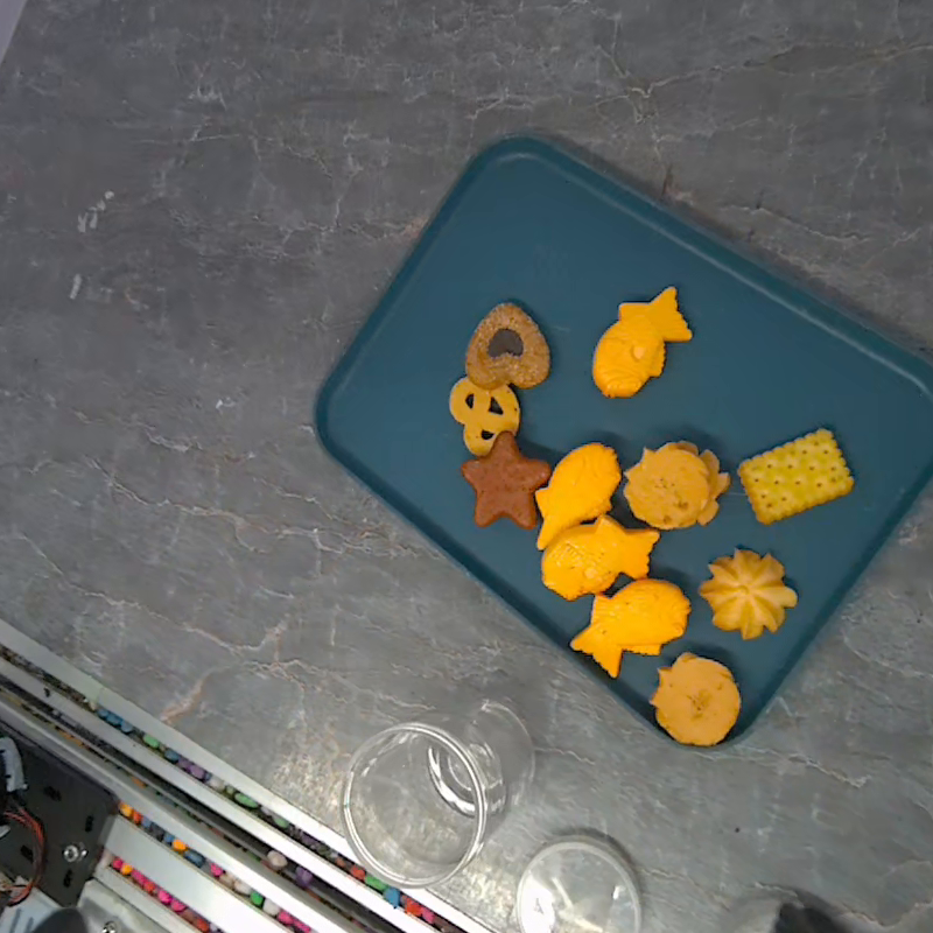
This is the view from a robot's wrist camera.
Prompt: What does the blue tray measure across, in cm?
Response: 31.2

